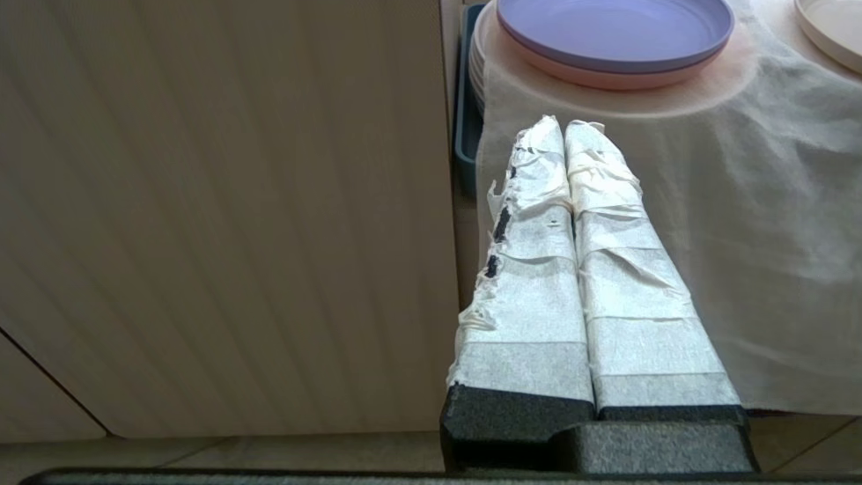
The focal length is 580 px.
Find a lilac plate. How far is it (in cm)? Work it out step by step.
Pixel: (614, 14)
Endpoints: (495, 5), (730, 35)
Size in pixels = √((730 - 495)² + (35 - 5)²) = 237 px
True size ≈ 19.2 cm
Depth = focal length · true size / size in pixels = 580 · 19.2 / 237 = 47.0 cm
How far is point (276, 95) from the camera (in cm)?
33.4
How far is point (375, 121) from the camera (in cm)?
35.0
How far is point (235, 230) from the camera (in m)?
0.41
